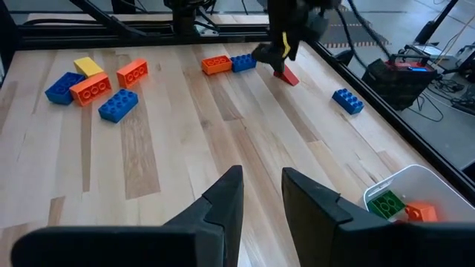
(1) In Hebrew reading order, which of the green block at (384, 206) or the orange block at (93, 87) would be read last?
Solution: The orange block
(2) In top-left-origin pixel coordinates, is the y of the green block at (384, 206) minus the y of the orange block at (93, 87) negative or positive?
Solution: Positive
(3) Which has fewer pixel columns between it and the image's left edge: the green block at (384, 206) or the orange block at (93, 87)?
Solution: The orange block
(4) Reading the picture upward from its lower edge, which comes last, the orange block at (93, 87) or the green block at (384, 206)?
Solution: The orange block
